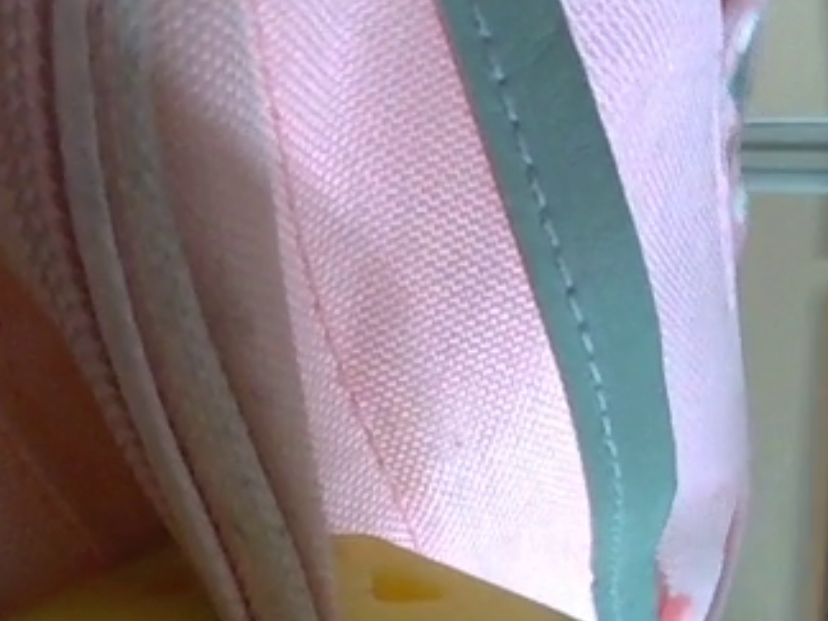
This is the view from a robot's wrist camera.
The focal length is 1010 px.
- Work out how far left or right the bag at <93, 80> is from the claw. Report lengths in cm.
- Left: 1.2cm.
- What is the distance between the camera and the bag at <93, 80>, in cm?
- 6.1cm.
- in the cam frame, jaws up or down toward the bag at <93, 80>
- Up.
